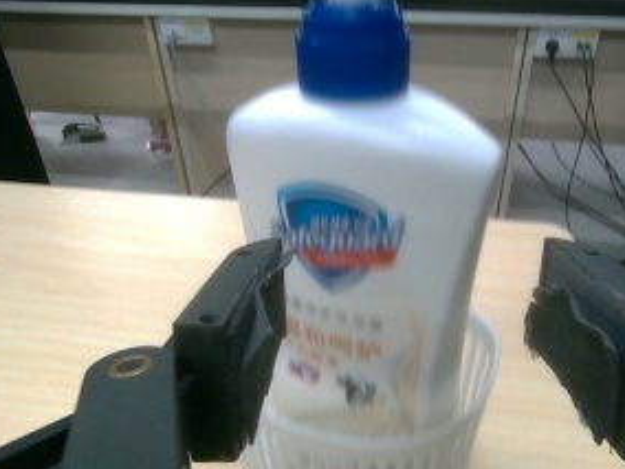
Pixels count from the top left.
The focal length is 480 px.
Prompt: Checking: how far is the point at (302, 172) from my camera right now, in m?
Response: 0.155 m.

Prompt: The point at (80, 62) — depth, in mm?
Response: 1747 mm.

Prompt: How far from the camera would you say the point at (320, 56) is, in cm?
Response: 14.9 cm.

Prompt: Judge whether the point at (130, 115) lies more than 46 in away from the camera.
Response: Yes.

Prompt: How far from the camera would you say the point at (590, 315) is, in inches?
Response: 3.0 in.

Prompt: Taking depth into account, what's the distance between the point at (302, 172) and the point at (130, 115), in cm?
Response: 183.3 cm.

